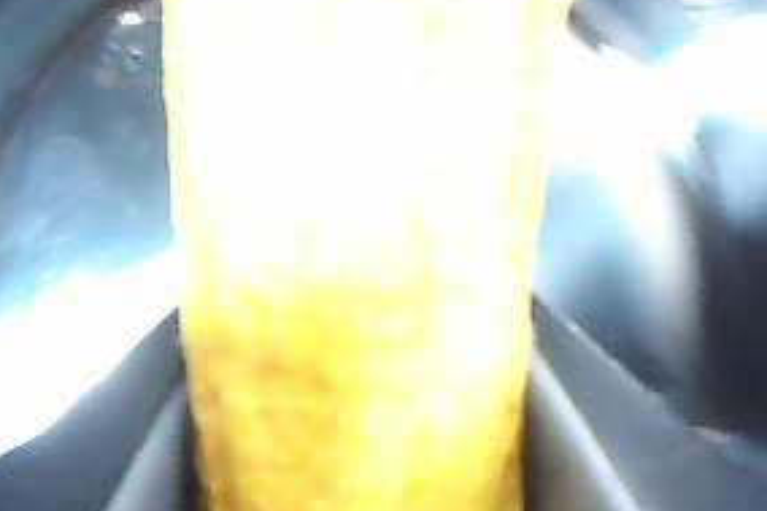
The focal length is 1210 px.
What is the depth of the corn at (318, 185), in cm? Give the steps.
Real size ≈ 2.9 cm
Opposite edges: (174, 185), (544, 185)
Apparent size = 544 − 174 = 370 px
Depth = focal length × real size / apparent size = 1210 × 2.9 / 370 = 9.5 cm
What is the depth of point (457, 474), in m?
0.095
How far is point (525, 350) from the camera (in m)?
0.100
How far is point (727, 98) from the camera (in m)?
0.215
